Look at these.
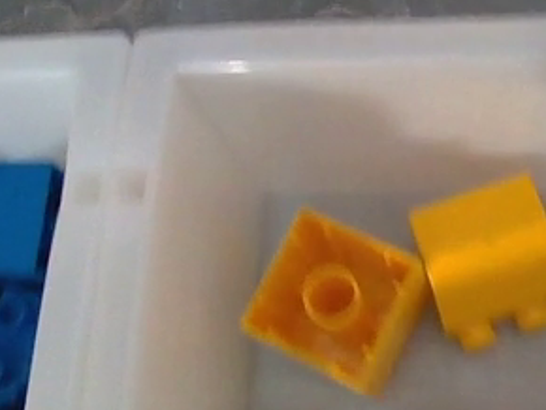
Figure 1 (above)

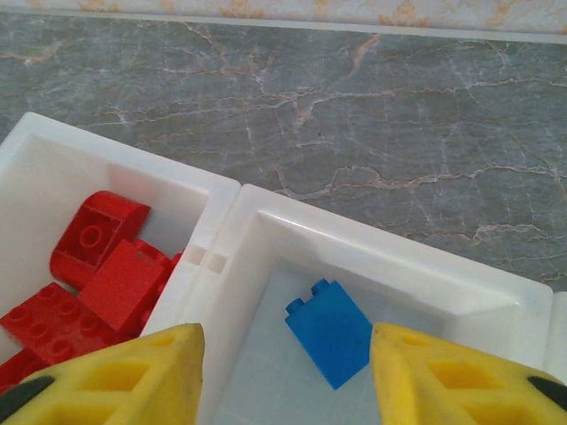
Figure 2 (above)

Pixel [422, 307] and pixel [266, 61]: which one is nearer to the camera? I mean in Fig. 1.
pixel [266, 61]
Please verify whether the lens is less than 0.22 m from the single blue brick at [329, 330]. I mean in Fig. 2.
yes
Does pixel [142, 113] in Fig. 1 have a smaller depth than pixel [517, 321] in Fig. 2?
no
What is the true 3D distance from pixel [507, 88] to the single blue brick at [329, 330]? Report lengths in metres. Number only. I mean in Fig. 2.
0.212
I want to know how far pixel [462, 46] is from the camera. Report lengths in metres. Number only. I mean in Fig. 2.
0.257
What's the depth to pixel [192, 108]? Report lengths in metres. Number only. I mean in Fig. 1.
0.161
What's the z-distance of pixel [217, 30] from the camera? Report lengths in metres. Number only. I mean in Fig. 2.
0.287
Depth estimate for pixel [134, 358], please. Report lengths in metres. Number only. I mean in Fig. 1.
0.136
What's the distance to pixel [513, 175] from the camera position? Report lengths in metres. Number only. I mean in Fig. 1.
0.188
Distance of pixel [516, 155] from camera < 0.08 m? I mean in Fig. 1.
no
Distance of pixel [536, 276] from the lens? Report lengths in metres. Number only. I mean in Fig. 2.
0.195
